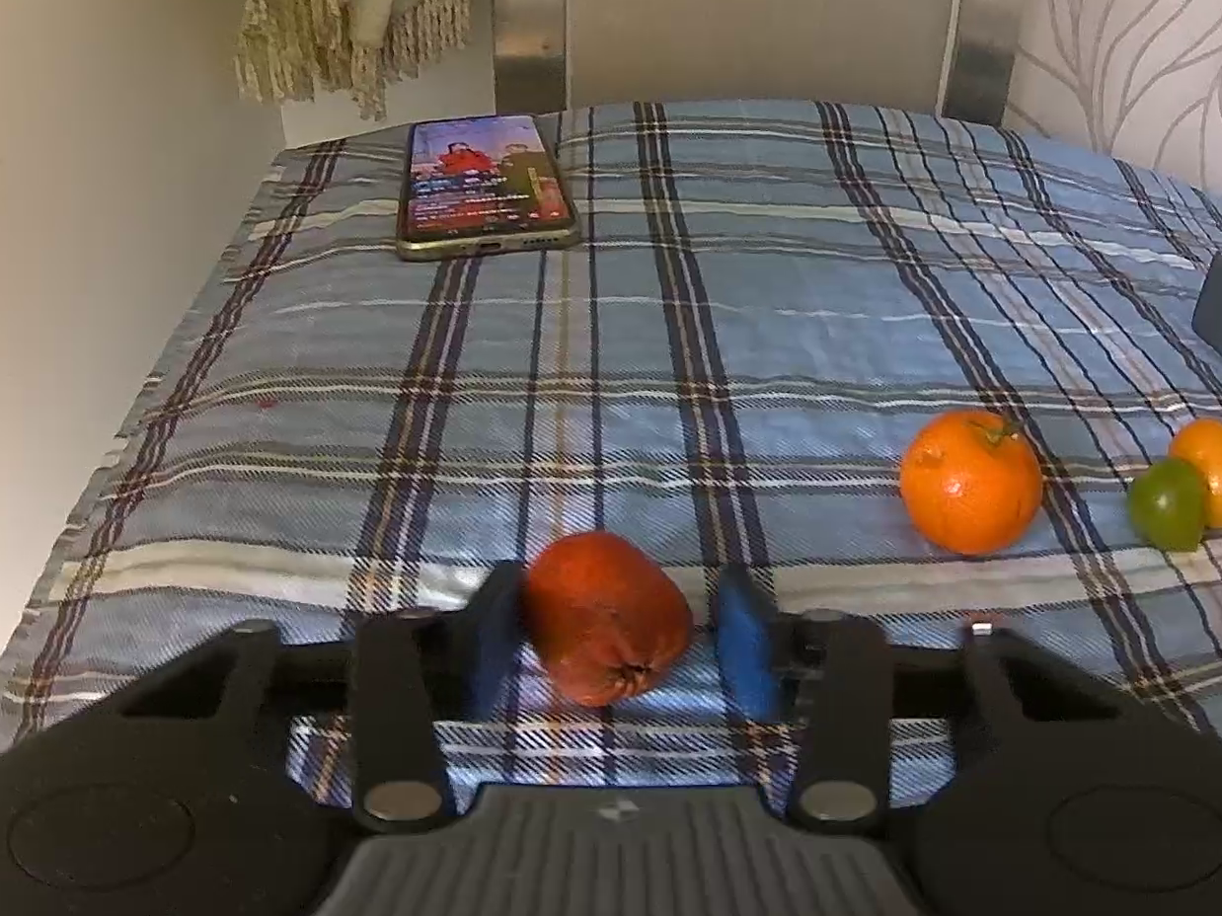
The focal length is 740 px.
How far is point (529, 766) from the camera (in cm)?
13.3
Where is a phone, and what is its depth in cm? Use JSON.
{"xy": [484, 188], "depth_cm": 33.4}
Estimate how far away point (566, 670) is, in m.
0.131
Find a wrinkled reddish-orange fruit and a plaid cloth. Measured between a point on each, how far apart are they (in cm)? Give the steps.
Wrinkled reddish-orange fruit: pixel (610, 620), depth ≈ 12.9 cm
Plaid cloth: pixel (352, 428), depth ≈ 21.2 cm
Offset in the image plane ≈ 8.5 cm
Depth offset = 21.2 − 12.9 = 8.3 cm
Straight-line distance = √(offset in the image plane² + depth offset²) = √(8.5² + 8.3²) = 11.9 cm
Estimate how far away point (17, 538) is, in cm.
27.3
